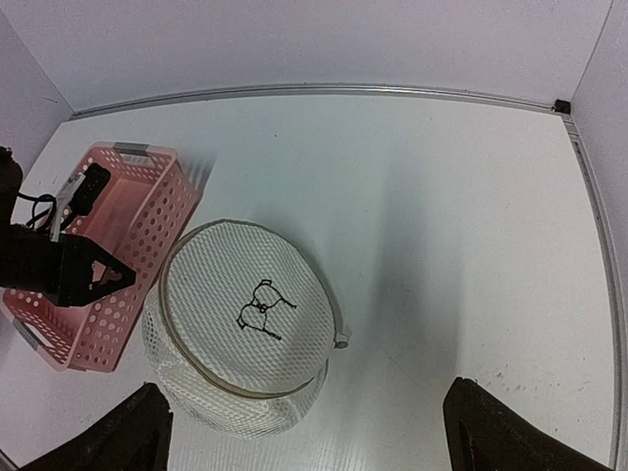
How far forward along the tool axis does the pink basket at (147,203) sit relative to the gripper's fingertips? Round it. Depth-wise, along the approach, the pink basket lies in front of the fingers by 27 cm.
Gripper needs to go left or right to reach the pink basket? To center on the pink basket, the arm must translate left.
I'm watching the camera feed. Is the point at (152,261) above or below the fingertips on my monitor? In the shot, the point at (152,261) is above the fingertips.
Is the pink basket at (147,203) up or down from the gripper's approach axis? To aim directly at the pink basket at (147,203), the end effector must shift, in its own frame, down.
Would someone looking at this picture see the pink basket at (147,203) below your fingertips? No.
